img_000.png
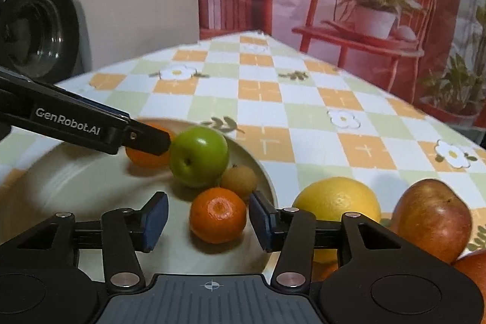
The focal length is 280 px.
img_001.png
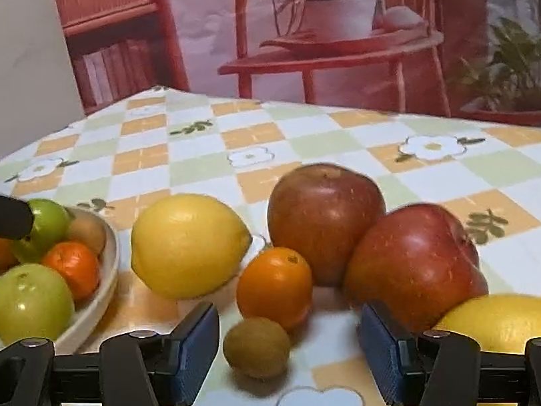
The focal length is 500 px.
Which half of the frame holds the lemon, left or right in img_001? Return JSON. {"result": "left"}
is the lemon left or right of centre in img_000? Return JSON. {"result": "right"}
